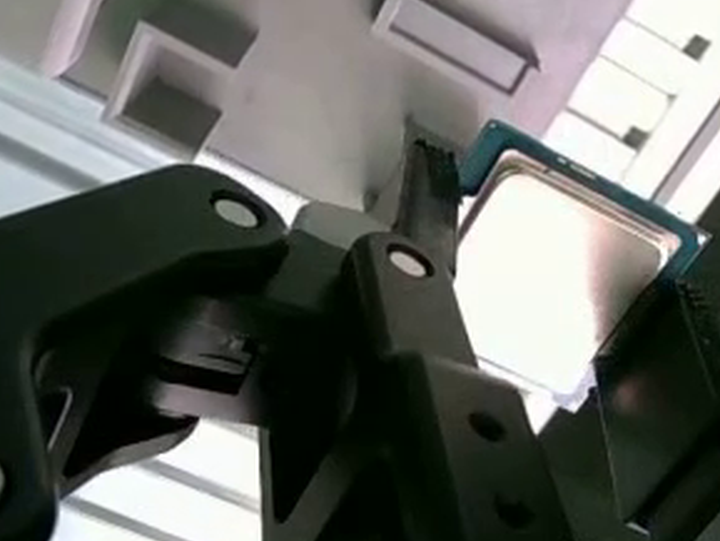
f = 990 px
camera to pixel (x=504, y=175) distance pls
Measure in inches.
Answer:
5.4
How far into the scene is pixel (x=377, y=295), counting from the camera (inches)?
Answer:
4.1
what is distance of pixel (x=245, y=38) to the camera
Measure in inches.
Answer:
13.9
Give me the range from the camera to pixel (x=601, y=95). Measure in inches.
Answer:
14.3
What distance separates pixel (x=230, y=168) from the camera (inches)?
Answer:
15.3
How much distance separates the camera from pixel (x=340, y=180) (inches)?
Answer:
15.0
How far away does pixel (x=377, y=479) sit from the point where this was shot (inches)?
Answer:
3.5
